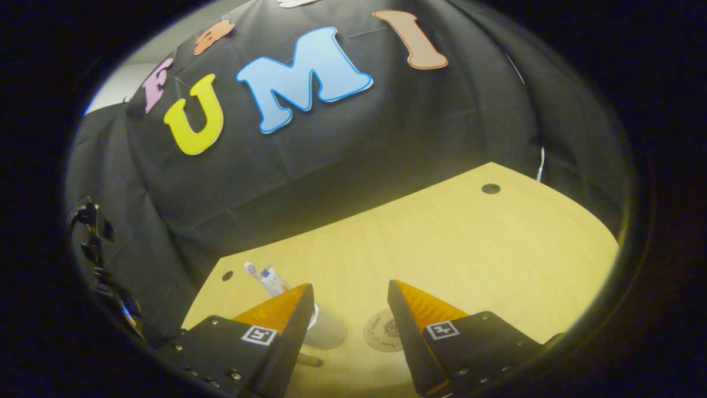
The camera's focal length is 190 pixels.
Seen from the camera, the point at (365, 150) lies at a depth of 0.52 m.
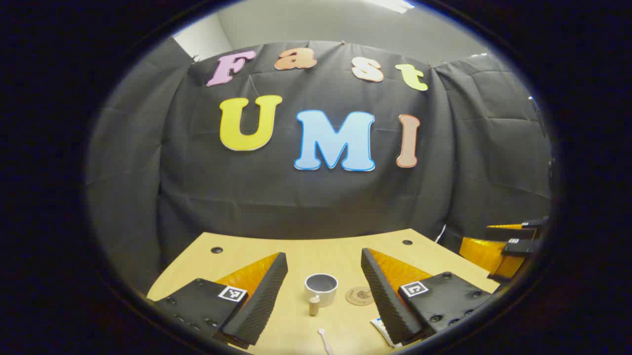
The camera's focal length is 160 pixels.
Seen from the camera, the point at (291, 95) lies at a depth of 0.69 m.
